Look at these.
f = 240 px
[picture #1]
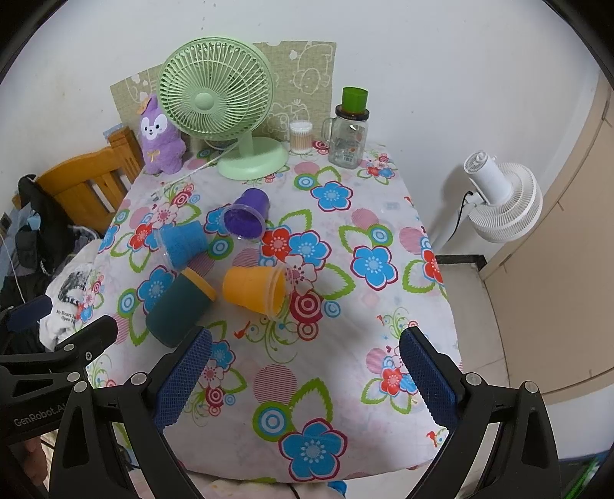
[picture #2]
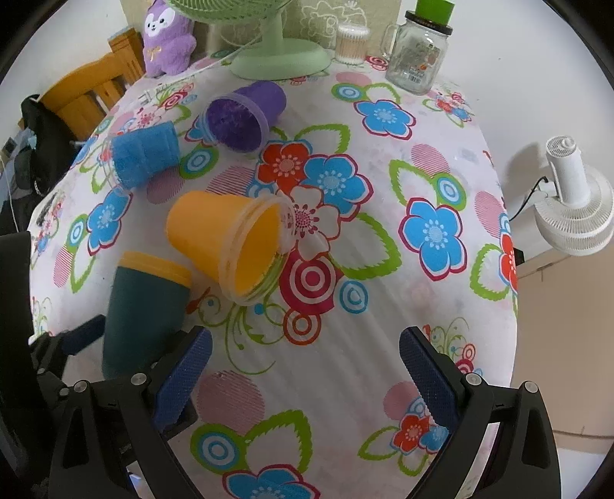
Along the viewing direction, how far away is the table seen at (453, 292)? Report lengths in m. 0.19m
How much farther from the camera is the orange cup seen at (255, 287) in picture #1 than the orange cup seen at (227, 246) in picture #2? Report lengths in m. 0.16m
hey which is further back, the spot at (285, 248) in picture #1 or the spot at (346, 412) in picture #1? the spot at (285, 248) in picture #1
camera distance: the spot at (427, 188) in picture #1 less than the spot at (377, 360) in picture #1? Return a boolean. false
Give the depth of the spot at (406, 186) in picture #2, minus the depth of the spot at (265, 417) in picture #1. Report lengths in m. -0.04m
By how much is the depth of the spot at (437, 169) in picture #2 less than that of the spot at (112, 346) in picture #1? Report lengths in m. 0.06m
